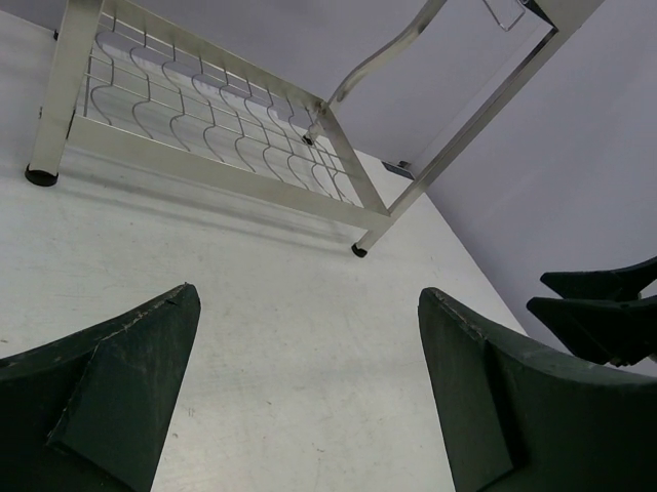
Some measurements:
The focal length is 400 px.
i need the depth for the spot at pixel (167, 124)
50.5 cm
I need the actual distance from the spot at pixel (148, 294) to the spot at pixel (581, 119), not the on-screen one.
80.6 cm
Depth estimate for the spot at pixel (364, 66), please.
61.9 cm
